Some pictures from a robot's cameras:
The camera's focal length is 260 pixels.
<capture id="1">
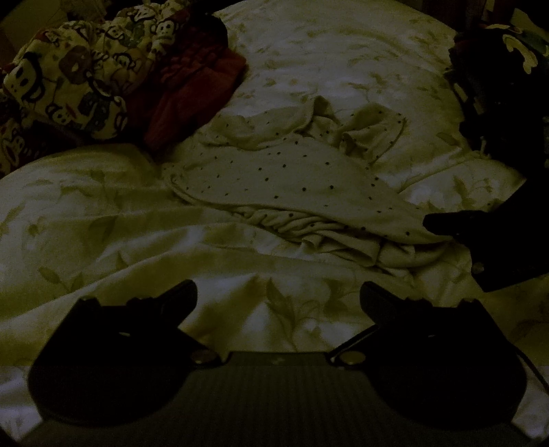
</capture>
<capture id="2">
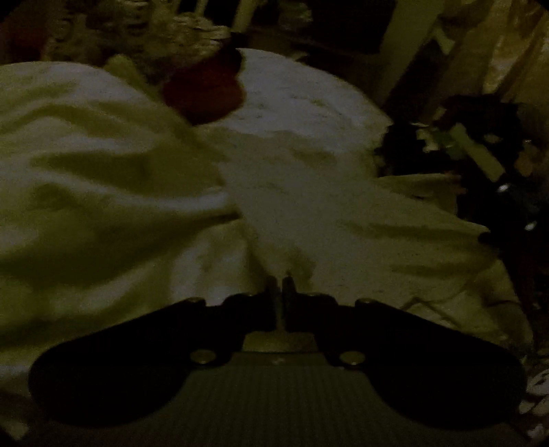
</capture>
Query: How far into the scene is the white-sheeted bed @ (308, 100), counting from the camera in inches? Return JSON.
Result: {"result_in": 33.4}
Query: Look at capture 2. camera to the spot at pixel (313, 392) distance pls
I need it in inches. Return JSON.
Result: {"result_in": 1.9}
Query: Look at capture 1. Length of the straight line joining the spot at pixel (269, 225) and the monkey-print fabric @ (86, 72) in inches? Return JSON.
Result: {"result_in": 14.4}
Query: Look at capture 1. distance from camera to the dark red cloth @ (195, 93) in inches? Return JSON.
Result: {"result_in": 16.5}
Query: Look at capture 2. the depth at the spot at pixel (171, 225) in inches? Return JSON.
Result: {"result_in": 8.1}
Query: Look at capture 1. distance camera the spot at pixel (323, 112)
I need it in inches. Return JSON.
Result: {"result_in": 14.1}
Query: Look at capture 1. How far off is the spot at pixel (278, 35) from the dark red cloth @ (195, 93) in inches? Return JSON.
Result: {"result_in": 13.4}
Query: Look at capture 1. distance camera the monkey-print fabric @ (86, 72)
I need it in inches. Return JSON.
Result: {"result_in": 10.0}
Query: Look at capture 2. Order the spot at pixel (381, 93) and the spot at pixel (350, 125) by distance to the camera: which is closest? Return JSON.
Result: {"result": "spot at pixel (350, 125)"}
